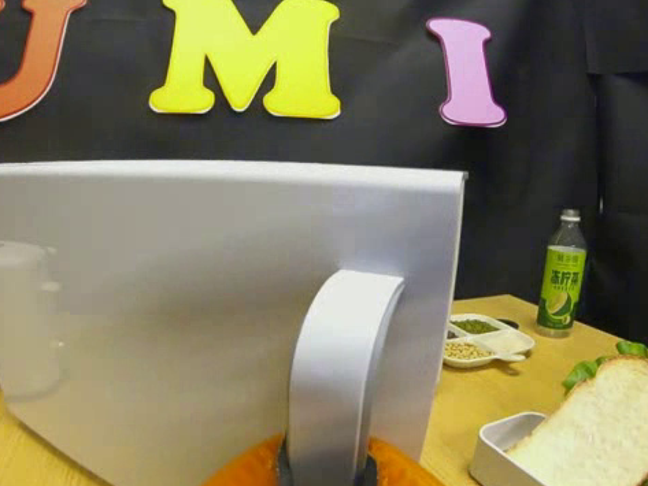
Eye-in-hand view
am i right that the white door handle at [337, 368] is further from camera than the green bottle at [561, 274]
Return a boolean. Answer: false
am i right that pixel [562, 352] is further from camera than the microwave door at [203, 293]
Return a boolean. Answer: true
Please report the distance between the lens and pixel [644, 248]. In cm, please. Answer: Around 82.8 centimetres.
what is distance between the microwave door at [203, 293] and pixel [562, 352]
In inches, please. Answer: I get 20.1 inches.
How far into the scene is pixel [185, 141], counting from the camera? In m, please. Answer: Estimated at 0.682 metres.
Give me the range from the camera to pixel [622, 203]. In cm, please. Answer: The depth is 85.9 centimetres.
